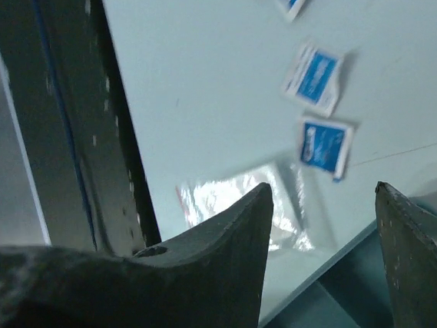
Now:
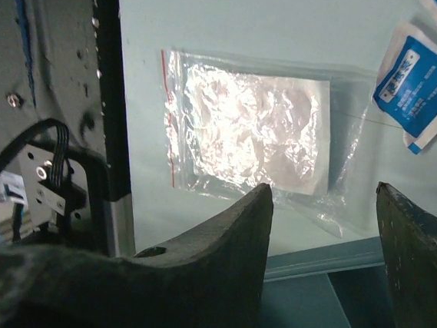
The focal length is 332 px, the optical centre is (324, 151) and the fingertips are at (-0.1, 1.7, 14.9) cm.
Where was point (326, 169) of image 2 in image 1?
[293, 215]
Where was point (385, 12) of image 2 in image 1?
[287, 116]
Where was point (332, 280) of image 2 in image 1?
[326, 285]
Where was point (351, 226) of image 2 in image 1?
[325, 248]
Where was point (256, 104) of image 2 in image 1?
[238, 193]
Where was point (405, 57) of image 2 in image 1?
[308, 133]
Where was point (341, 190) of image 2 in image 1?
[308, 225]
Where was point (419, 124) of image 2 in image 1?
[332, 164]
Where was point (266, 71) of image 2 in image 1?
[238, 171]
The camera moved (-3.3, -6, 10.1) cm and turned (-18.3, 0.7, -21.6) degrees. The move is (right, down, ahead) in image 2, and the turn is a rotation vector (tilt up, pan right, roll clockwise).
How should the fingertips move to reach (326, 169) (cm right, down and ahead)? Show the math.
In image 1: (293, 215)
Lens distortion: small
Corrected for the turn = (293, 215) rotated by (18.3, -0.7, 21.6) degrees = (288, 94)
Disparity in y = 94 - 169 = -75 px
Pixels from centre = 94 - 151 = -57 px
Depth = (focal length * move down - pixels from centre * move ahead) / disparity = (332 * (-6) - (-57) * 10.1) / (-75) = (-1992 - (-575.7)) / (-75) = -1416.3 / (-75) = 18.9 cm
Right of the camera = (x - centre x) * depth / focal length = (326 - 324) * 18.9 / 332 = 0.1 cm
Down from the camera = (y - centre y) * depth / focal length = (169 - 151) * 18.9 / 332 = 1.0 cm
From the fingertips = (right, down, depth) - fingertips = (0.1, 1.0, 18.9) - (-0.1, 1.7, 14.9) = (0.2, -0.7, 4.0) cm
If I closed now, would that point be between the fingertips? no
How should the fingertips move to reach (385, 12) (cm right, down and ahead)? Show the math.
In image 1: (287, 116)
Lens distortion: small
Corrected for the turn = (287, 116) rotated by (18.3, -0.7, 21.6) degrees = (317, -10)
Disparity in x = 317 - 385 = -68 px
Pixels from centre = 317 - 324 = -7 px
Depth = (focal length * move right - pixels from centre * move ahead) / disparity = (332 * (-3.3) - (-7) * 10.1) / (-68) = (-1095.6 - (-70.7)) / (-68) = -1024.9 / (-68) = 15.1 cm
Right of the camera = (x - centre x) * depth / focal length = (385 - 324) * 15.1 / 332 = 2.8 cm
Down from the camera = (y - centre y) * depth / focal length = (12 - 151) * 15.1 / 332 = -6.3 cm
From the fingertips = (right, down, depth) - fingertips = (2.8, -6.3, 15.1) - (-0.1, 1.7, 14.9) = (2.9, -8.0, 0.2) cm
If I closed now, would that point be between the fingertips? no
